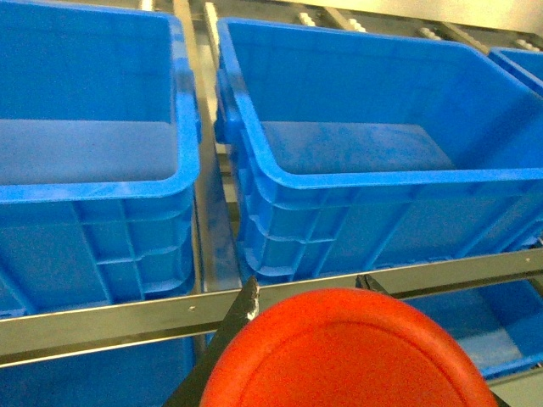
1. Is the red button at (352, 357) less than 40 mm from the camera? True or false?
False
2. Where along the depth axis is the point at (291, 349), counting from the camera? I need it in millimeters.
Seen from the camera, the point at (291, 349) lies at a depth of 72 mm.
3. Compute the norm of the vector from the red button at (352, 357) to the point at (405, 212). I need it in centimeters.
The direct distance between the red button at (352, 357) and the point at (405, 212) works out to 26.7 cm.
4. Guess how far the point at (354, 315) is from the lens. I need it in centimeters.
The camera is separated from the point at (354, 315) by 7.5 cm.
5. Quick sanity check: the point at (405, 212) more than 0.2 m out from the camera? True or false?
True
